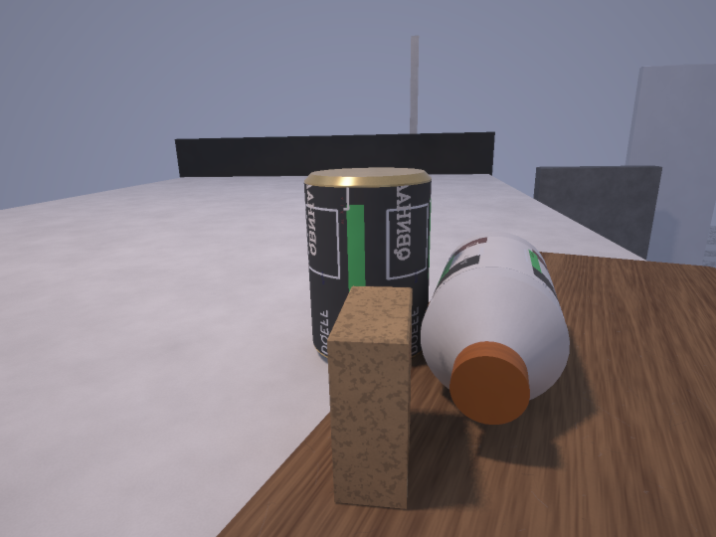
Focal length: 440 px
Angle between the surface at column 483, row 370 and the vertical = 0°
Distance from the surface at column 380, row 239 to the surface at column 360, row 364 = 9.8cm
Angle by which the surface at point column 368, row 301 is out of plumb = 90°
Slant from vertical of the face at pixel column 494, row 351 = 86°
